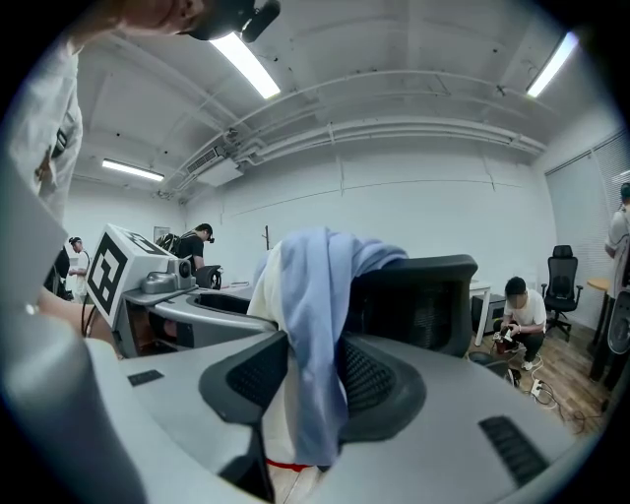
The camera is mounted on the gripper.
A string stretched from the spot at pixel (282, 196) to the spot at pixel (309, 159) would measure 0.76 m.
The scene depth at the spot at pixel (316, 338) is 0.09 m.
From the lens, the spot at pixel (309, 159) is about 2.21 m away.
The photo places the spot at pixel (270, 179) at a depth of 2.45 m.
